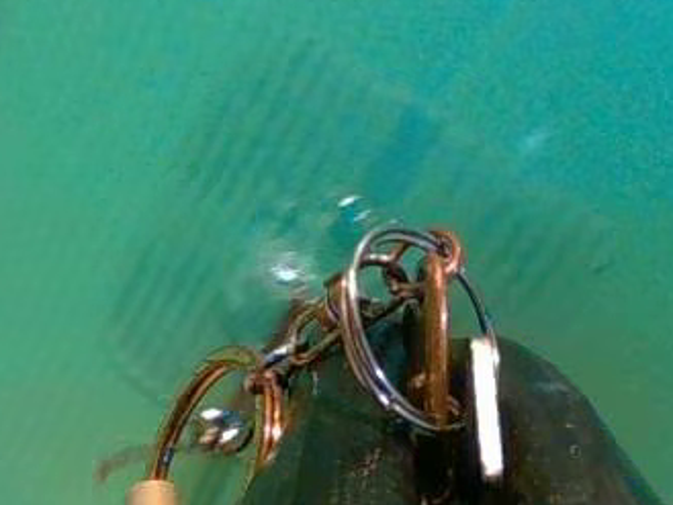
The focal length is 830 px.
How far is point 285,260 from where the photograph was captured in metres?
0.121

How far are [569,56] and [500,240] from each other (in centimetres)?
2.5

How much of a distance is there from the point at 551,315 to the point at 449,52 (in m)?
0.037

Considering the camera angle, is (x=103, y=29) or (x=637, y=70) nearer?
(x=637, y=70)

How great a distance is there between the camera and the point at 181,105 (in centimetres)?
12.4

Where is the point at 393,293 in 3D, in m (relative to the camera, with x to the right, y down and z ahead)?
(0.007, 0.005, 0.105)

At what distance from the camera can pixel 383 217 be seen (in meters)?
0.115

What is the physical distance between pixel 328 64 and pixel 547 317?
4.6 cm

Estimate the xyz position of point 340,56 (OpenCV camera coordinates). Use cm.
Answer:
(0.1, -2.7, 11.5)

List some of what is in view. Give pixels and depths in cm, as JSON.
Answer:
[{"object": "keys", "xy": [408, 342], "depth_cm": 9.8}]

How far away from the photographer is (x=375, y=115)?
11.4cm

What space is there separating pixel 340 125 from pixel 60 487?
0.078 meters

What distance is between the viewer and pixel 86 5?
12.8 centimetres

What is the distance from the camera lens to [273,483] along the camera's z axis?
7.2 cm

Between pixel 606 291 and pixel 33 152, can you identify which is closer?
pixel 606 291

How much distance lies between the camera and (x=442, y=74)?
4.35 inches

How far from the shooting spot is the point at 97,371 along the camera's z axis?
135 mm

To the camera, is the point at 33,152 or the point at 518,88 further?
the point at 33,152
